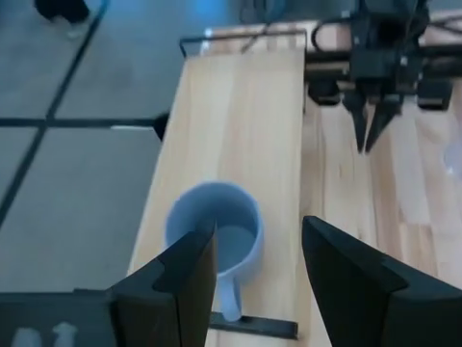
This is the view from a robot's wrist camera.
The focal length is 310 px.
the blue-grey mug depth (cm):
32.0
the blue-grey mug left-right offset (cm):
2.3 to the left
